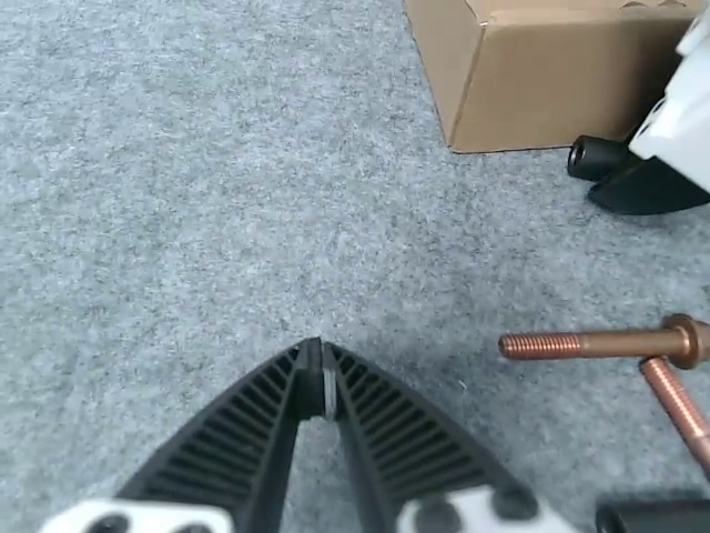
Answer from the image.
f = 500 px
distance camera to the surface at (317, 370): 11.1 cm
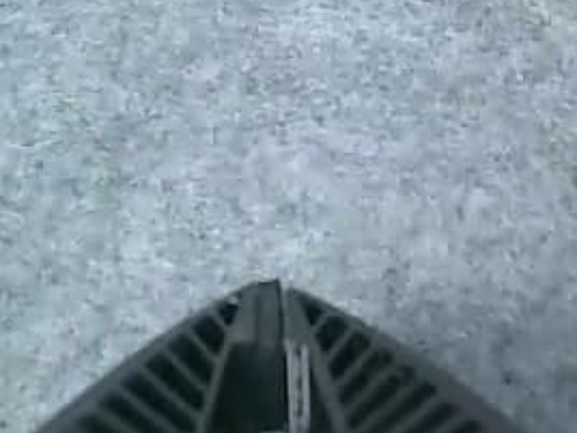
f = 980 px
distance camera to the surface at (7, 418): 13.3 cm
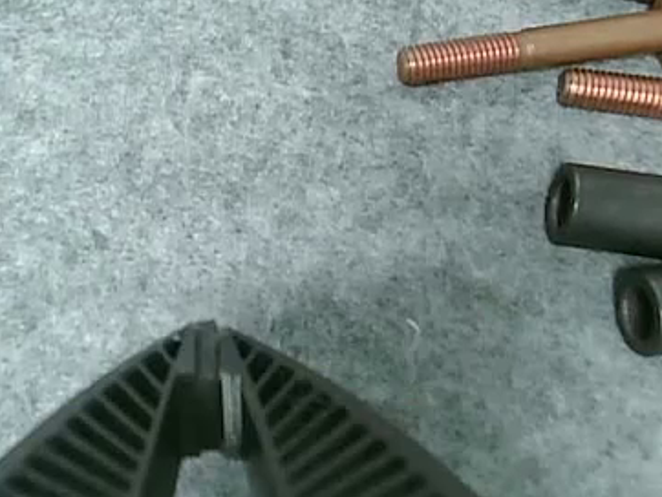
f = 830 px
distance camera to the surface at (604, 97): 15.1 cm
